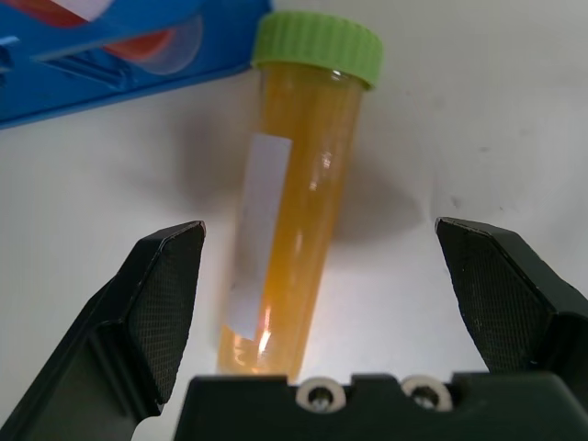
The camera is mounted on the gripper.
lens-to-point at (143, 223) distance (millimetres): 129
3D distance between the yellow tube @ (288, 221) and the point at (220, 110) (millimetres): 46
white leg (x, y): Not in frame
